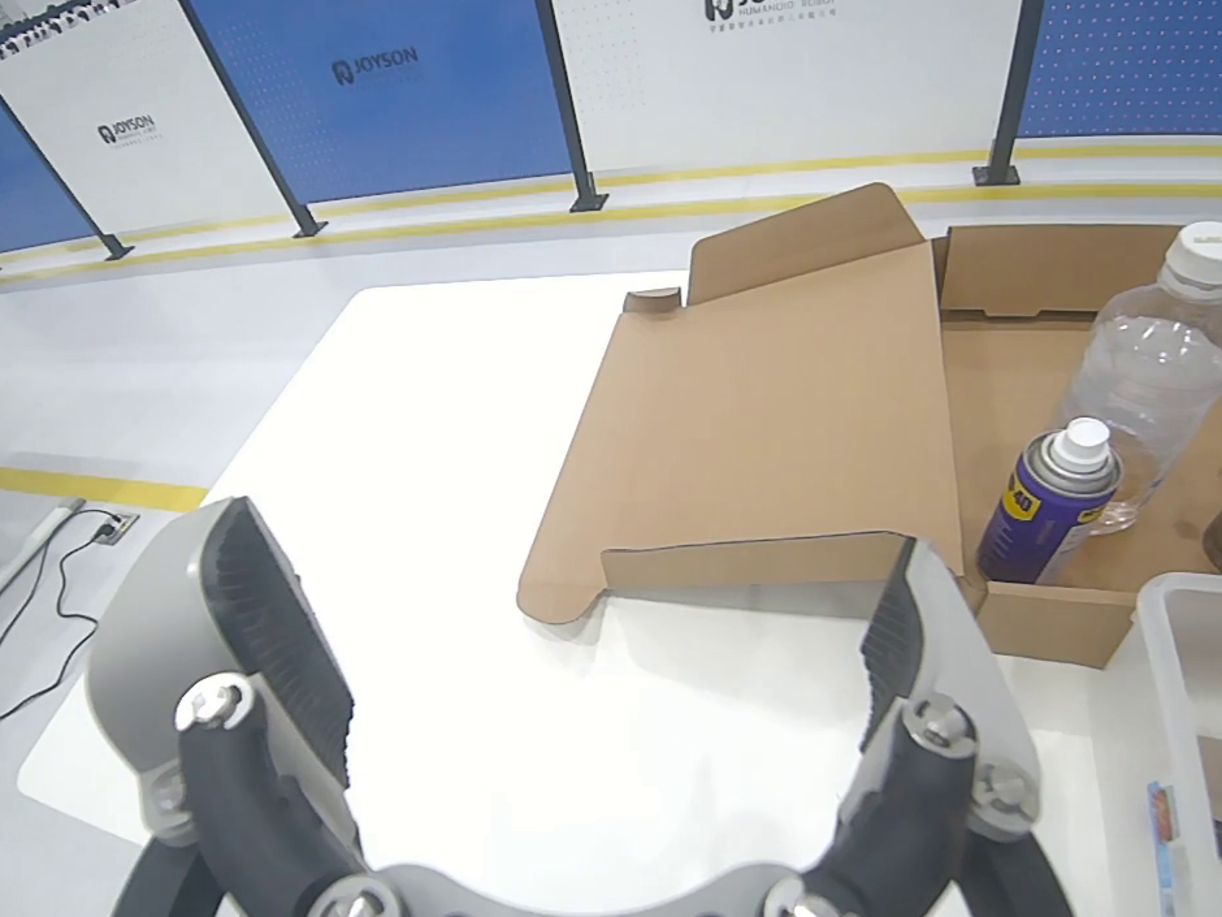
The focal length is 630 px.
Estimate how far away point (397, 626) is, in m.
0.44
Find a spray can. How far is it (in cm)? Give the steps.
Pixel: (1066, 472)
Edges: (1010, 478), (1088, 527)
Apparent size = sqrt((1088 - 1010)^2 + (527 - 478)^2) = 92 px
True size: about 4.3 cm
Depth = focal length * true size / apparent size = 630 * 4.3 / 92 = 29.4 cm
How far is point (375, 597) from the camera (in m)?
0.46
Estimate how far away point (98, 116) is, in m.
2.87
